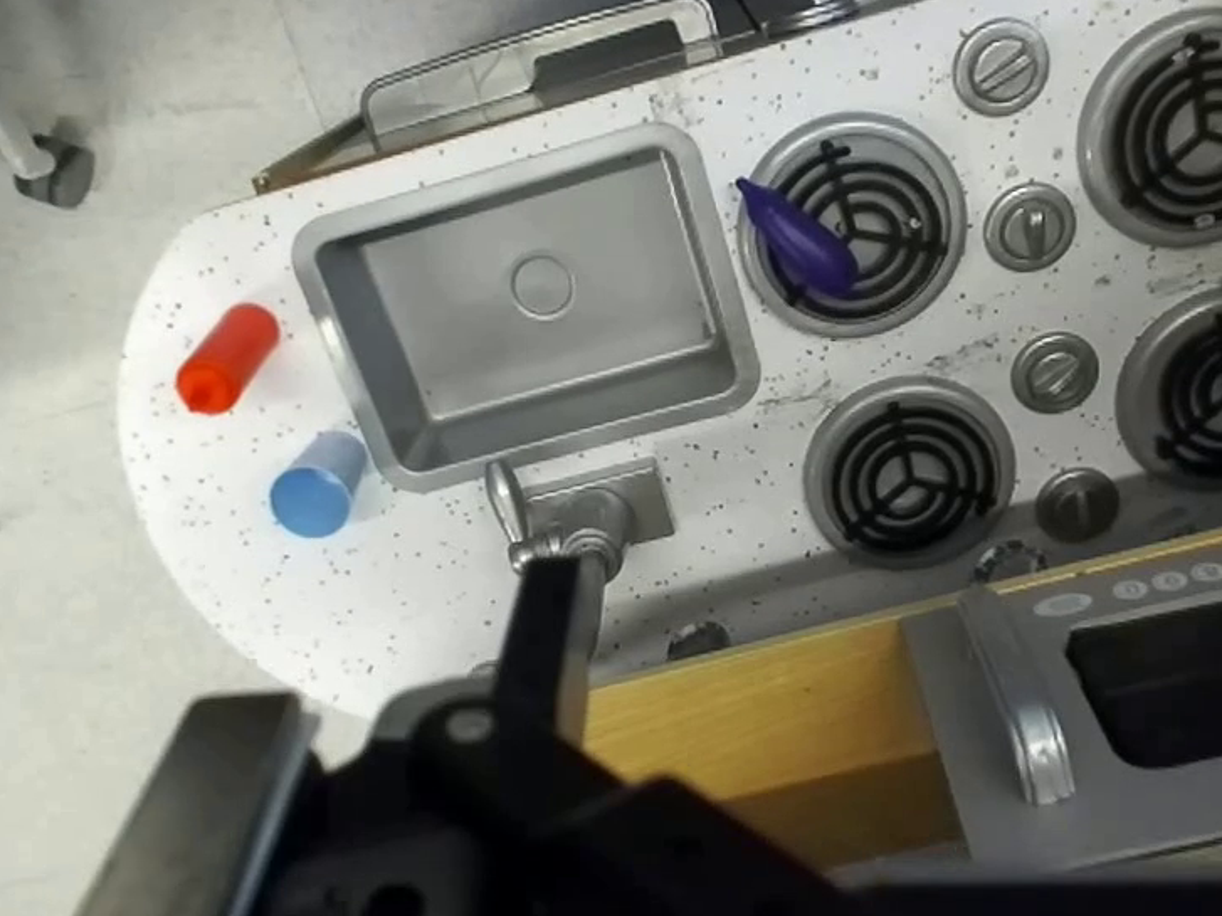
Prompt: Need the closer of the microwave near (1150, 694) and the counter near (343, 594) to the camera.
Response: microwave

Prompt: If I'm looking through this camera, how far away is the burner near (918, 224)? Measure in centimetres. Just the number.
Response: 73.3

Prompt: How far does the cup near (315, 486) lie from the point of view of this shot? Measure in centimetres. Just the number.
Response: 70.6

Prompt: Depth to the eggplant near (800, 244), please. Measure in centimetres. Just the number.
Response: 71.4

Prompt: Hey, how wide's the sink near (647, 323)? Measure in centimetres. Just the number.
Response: 17.6

